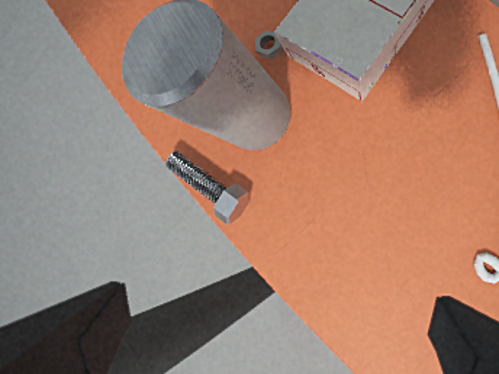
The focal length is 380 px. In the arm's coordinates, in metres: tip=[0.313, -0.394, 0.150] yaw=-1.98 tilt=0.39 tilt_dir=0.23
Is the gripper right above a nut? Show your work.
Nut: at (263, 41)
Going straight down, the gripper lands at: (338, 253)
Offset right in the image: about -0.063 m
Offset up in the image: about 0.159 m
Image right, in the arm's axes = (cos(yaw), sin(yaw)) = (cos(-1.98), sin(-1.98)) = (-0.398, -0.917)
Image up, in the arm's axes = (-sin(yaw), cos(yaw)) = (0.917, -0.398)
Move = offset right * image right + offset up * image up = -0.063 * (-0.398, -0.917) + 0.159 * (0.917, -0.398) = (0.171, -0.006) m
Goal = tip + move = (0.313, -0.394) + (0.171, -0.006) = (0.484, -0.400) m
Length of the move = sqrt(0.171^2 + (-0.006)^2) = 0.171 m
Lined up (within 0.02 m)? 0.171 >= 0.02, so no
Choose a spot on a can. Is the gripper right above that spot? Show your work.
Can: at (203, 76)
Going straight down, the gripper lands at: (338, 253)
Offset right in the image: about -0.045 m
Offset up in the image: about 0.083 m
Image right, in the arm's axes = (cos(yaw), sin(yaw)) = (cos(-1.98), sin(-1.98)) = (-0.398, -0.917)
Image up, in the arm's axes = (-sin(yaw), cos(yaw)) = (0.917, -0.398)
Move = offset right * image right + offset up * image up = -0.045 * (-0.398, -0.917) + 0.083 * (0.917, -0.398) = (0.094, 0.008) m
Goal = tip + move = (0.313, -0.394) + (0.094, 0.008) = (0.407, -0.386) m
Length of the move = sqrt(0.094^2 + 0.008^2) = 0.094 m
Lined up (within 0.02 m)? 0.094 >= 0.02, so no
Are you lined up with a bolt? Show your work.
Bolt: at (224, 197)
Going straight down, the gripper lands at: (338, 253)
Offset right in the image: about -0.078 m
Offset up in the image: about 0.036 m
Image right, in the arm's axes = (cos(yaw), sin(yaw)) = (cos(-1.98), sin(-1.98)) = (-0.398, -0.917)
Image up, in the arm's axes = (-sin(yaw), cos(yaw)) = (0.917, -0.398)
Move = offset right * image right + offset up * image up = -0.078 * (-0.398, -0.917) + 0.036 * (0.917, -0.398) = (0.064, 0.057) m
Goal = tip + move = (0.313, -0.394) + (0.064, 0.057) = (0.377, -0.337) m
Length of the move = sqrt(0.064^2 + 0.057^2) = 0.086 m
Lined up (within 0.02 m)? 0.086 >= 0.02, so no
